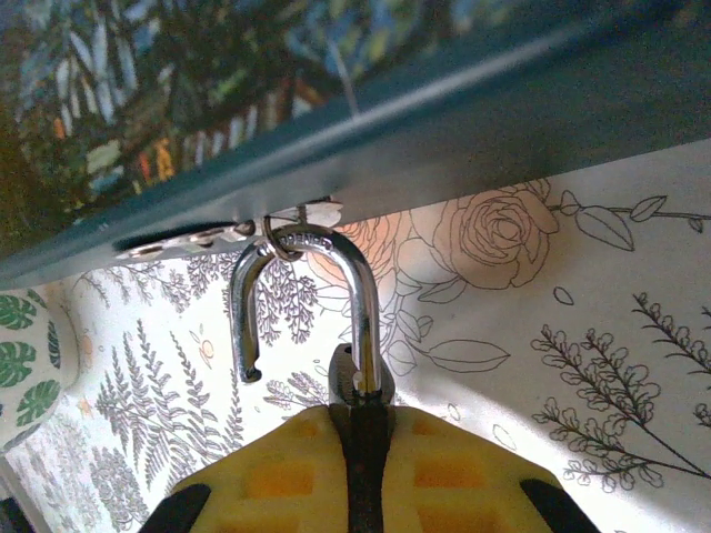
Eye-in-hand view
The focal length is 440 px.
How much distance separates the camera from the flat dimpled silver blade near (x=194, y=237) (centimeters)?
Approximately 7.2 centimeters
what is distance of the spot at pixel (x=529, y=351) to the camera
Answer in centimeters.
Approximately 9.6 centimeters
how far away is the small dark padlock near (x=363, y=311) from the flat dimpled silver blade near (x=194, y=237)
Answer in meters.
Approximately 0.031 meters
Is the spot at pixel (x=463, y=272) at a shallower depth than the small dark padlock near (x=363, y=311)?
No
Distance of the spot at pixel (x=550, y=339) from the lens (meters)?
Approximately 0.093 meters
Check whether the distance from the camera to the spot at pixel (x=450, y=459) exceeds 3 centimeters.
Yes
